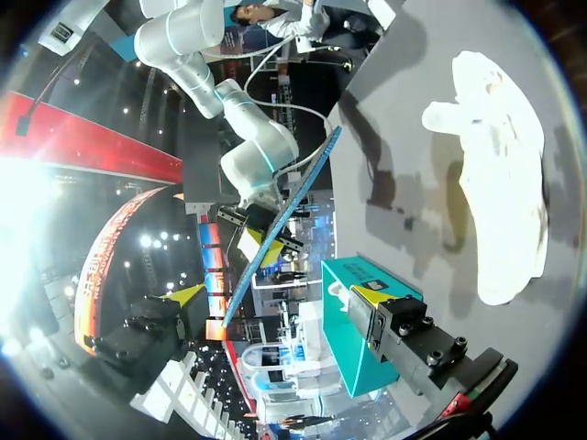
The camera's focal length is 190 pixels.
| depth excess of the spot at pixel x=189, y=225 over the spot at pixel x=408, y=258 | 15 ft. |
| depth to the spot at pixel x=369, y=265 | 2 ft. |
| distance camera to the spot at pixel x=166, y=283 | 15 ft. |
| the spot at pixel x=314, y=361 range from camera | 14 ft. |
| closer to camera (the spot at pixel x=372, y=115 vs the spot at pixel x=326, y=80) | The spot at pixel x=372, y=115. |
